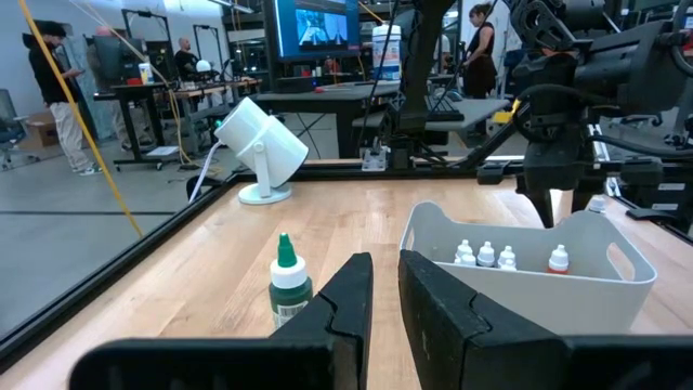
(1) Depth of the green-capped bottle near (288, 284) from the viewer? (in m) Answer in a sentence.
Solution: The camera depth at the green-capped bottle near (288, 284) is 0.266 meters.
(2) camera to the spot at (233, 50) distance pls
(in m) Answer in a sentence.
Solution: The estimated depth of the spot at (233, 50) from the camera is 3.646 meters.
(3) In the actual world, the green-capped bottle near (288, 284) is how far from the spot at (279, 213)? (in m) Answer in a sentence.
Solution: From the green-capped bottle near (288, 284) to the spot at (279, 213) it is 0.346 meters.
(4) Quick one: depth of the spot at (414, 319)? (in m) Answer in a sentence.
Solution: The camera is separated from the spot at (414, 319) by 0.088 meters.
